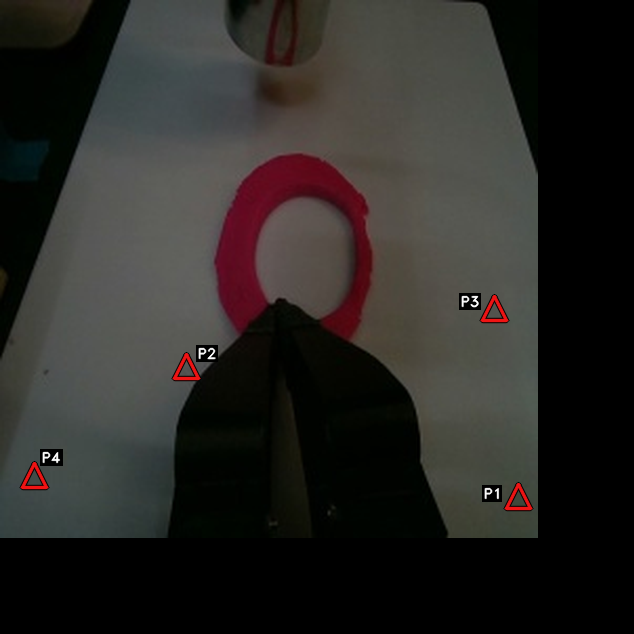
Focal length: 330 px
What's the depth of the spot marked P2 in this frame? approximately 0.144 m
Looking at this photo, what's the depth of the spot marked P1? approximately 0.132 m
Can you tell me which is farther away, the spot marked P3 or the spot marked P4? the spot marked P3
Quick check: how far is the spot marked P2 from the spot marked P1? approximately 0.143 m
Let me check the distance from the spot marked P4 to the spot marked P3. approximately 0.212 m
